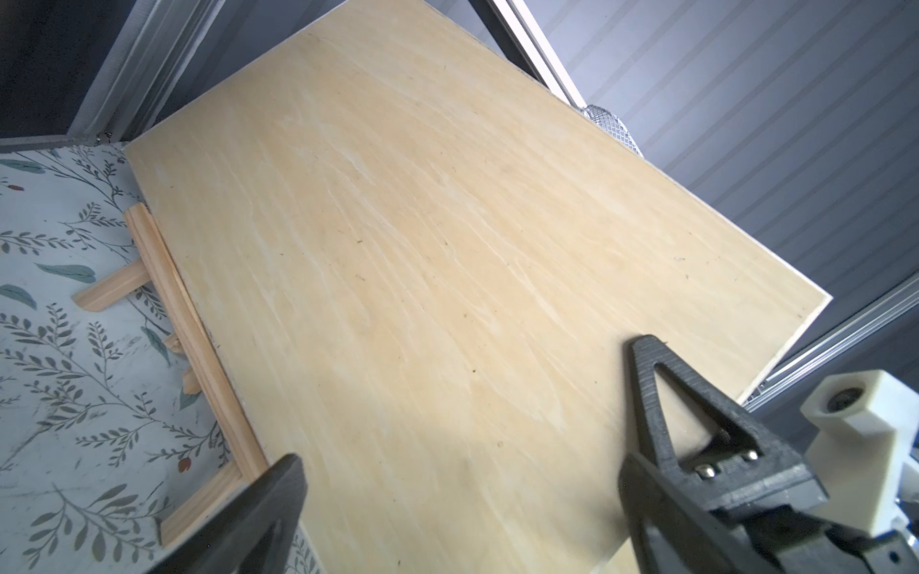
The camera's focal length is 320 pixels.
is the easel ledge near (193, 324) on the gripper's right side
Nope
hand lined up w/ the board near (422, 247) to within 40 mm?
Yep
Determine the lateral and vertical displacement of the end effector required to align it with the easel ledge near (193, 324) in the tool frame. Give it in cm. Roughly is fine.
Left by 18 cm / down by 3 cm
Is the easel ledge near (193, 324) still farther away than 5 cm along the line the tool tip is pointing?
Yep
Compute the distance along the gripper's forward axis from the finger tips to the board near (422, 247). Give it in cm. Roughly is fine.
14 cm
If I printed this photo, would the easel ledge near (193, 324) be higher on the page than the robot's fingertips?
Yep
